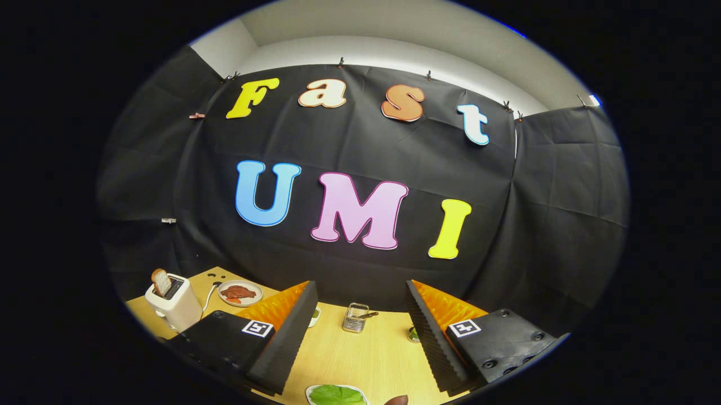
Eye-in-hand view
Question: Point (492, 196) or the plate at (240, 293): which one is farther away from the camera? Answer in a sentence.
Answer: When point (492, 196) and the plate at (240, 293) are compared by camera distance, the farther is point (492, 196).

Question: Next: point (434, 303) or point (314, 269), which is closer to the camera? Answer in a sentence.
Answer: Between point (314, 269) and point (434, 303), the nearer to the camera turns out to be point (434, 303).

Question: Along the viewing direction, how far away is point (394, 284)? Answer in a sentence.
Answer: The depth at point (394, 284) is 72.6 cm.

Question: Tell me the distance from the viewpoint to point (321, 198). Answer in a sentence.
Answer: Point (321, 198) appears at a camera distance of 70.3 cm.

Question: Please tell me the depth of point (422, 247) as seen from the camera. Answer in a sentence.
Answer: The distance from the camera to point (422, 247) comes out to 72.1 cm.

